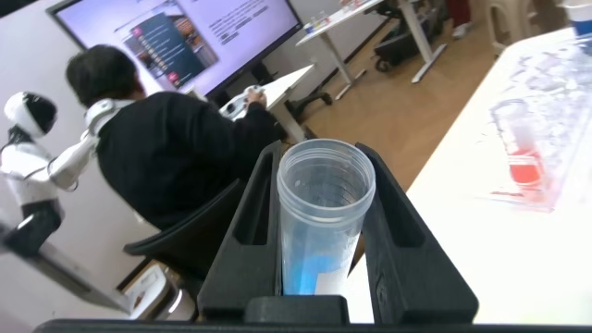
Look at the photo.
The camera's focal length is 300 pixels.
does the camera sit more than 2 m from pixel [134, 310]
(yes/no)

No.

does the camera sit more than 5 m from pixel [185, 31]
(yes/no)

No.

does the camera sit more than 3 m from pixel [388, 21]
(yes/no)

Yes.

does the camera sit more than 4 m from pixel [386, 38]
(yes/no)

No.

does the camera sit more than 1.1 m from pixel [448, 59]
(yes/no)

Yes.

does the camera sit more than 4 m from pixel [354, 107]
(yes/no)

No.

